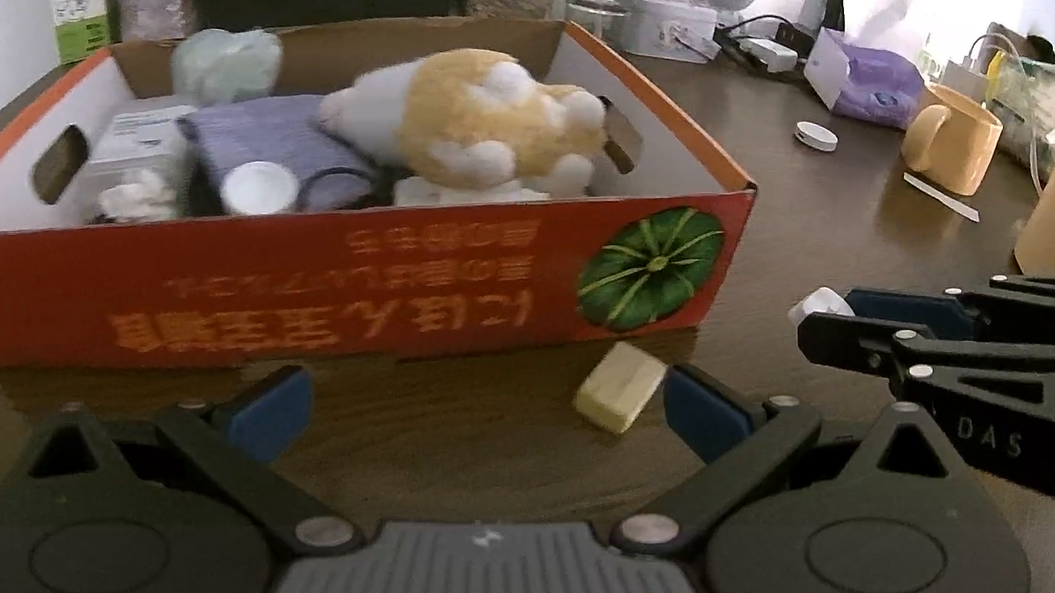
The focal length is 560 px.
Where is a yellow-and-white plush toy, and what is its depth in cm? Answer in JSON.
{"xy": [466, 118], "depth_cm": 21.3}
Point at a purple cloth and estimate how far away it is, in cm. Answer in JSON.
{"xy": [268, 128], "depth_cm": 25.0}
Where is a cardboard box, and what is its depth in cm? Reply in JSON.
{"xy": [37, 290], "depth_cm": 14.9}
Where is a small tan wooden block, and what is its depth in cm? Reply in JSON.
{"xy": [627, 377], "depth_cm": 19.2}
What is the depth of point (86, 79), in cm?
27.3
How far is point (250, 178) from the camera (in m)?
0.21
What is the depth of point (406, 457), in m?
0.17
